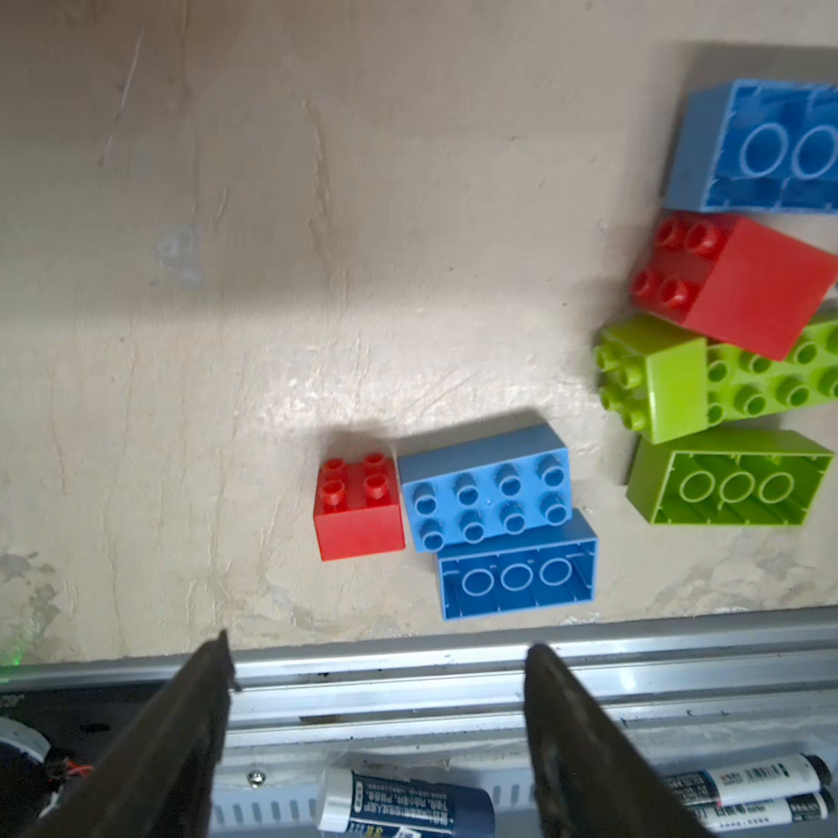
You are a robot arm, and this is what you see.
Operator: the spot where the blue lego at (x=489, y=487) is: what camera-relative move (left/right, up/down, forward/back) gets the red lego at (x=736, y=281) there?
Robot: left: 64 millimetres / down: 64 millimetres / forward: 39 millimetres
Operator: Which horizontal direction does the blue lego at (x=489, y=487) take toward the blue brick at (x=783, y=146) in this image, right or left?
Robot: right
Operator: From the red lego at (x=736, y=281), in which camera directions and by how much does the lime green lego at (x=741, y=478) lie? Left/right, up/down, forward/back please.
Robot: right: 36 millimetres / down: 62 millimetres / forward: 44 millimetres
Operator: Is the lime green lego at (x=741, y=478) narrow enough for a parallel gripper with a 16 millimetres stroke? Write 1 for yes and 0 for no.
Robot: 0
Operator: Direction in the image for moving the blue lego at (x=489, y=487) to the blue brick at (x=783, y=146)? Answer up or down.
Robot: up
